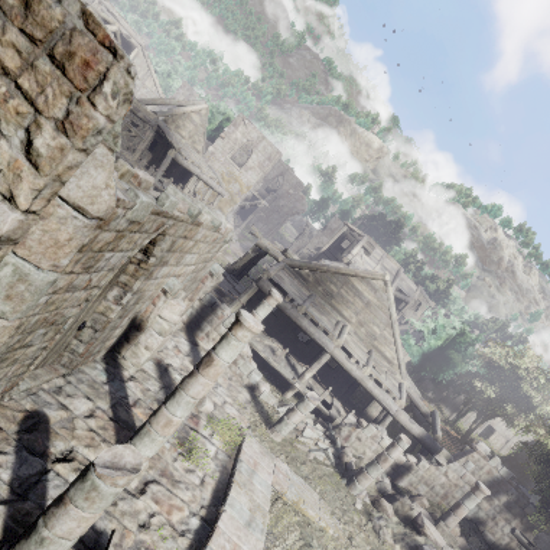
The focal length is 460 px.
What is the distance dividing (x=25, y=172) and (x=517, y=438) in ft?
174

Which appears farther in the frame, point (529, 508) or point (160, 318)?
point (529, 508)

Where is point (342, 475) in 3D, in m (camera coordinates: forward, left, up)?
(16.52, -2.58, -7.60)

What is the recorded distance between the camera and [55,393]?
9.68 meters

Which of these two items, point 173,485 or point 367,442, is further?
point 367,442

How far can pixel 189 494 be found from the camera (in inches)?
386

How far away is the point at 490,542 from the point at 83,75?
72.2 ft

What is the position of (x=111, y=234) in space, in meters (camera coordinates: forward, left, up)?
(7.06, 2.38, 0.55)

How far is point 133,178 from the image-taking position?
815cm

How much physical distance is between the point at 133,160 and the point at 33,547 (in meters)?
28.9

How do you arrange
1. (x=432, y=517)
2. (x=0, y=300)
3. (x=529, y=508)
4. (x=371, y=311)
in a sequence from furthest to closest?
1. (x=371, y=311)
2. (x=529, y=508)
3. (x=432, y=517)
4. (x=0, y=300)

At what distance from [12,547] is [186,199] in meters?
6.90

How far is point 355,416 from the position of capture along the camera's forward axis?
20.7m

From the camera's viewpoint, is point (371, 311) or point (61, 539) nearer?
point (61, 539)

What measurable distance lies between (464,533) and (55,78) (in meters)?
19.7

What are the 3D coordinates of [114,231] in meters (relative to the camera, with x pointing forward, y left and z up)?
(7.08, 2.34, 0.59)

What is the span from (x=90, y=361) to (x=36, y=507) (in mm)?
5019

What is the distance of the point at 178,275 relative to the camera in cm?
1328

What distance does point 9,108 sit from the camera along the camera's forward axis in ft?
13.1

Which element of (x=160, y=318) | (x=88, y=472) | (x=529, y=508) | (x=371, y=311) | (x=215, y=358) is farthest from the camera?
(x=371, y=311)

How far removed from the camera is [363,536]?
45.0ft

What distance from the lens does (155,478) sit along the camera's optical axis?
9.47 metres

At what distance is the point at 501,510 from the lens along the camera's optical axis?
713 inches
